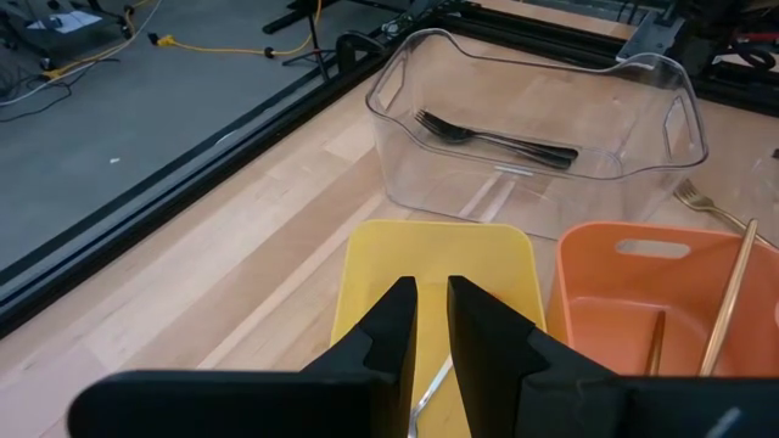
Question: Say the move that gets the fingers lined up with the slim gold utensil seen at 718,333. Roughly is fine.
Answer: About 184 millimetres right and 86 millimetres down.

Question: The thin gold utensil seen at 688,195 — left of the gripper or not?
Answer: no

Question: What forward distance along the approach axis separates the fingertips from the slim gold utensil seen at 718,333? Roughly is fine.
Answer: Roughly 100 millimetres.

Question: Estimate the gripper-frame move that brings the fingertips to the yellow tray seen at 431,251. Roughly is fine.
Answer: You'd move 19 millimetres right, 69 millimetres down and 182 millimetres forward.

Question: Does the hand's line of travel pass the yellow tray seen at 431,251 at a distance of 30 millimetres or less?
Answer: no

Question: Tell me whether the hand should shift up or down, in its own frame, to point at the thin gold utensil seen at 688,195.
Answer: You'd move down.

